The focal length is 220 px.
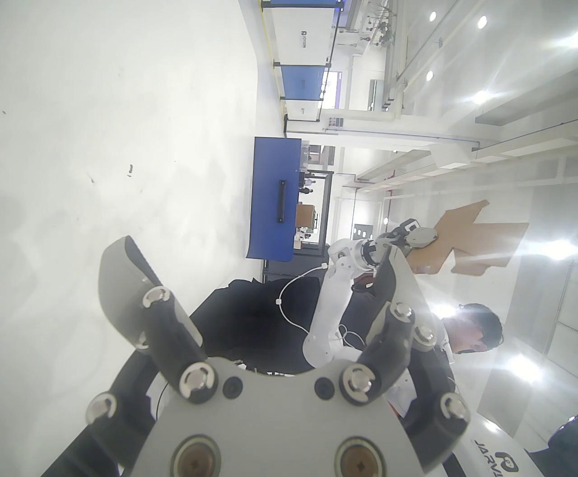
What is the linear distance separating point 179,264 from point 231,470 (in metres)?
0.284

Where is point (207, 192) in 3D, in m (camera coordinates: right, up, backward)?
(-0.127, 0.079, -0.371)

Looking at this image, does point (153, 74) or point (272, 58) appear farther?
point (272, 58)

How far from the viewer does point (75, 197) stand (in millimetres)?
147

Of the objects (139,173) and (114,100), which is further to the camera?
(139,173)

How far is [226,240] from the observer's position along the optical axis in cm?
49.2

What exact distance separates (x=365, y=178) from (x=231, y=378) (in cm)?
822.8

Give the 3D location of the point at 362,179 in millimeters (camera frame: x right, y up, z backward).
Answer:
(2847, 2062, -7504)

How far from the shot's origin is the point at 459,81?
4.207m

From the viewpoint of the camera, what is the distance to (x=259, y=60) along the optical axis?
122.70 inches

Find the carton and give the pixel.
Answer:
(473, 239)

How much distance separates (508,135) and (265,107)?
5.133 metres

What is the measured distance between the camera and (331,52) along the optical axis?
3.665 metres

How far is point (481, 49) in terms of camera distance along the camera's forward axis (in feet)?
11.711

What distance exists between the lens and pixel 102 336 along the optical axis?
0.577 feet

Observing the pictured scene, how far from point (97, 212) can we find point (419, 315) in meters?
0.223

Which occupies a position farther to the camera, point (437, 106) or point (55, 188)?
point (437, 106)

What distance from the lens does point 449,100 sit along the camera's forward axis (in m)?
4.528
